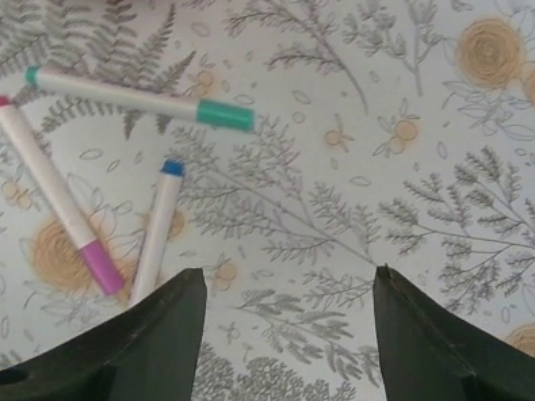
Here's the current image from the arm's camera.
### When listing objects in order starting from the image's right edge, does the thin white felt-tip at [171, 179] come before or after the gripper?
after

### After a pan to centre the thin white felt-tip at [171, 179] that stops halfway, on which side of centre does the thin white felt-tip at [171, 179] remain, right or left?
left

